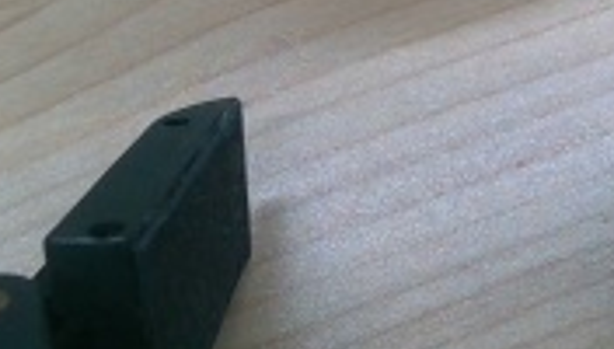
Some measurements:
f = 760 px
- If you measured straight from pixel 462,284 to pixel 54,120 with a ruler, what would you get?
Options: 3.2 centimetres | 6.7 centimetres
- 6.7 centimetres
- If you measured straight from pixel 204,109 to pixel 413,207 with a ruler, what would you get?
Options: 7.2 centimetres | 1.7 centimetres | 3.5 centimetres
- 3.5 centimetres
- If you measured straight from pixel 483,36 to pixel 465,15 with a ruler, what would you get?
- 0.5 centimetres
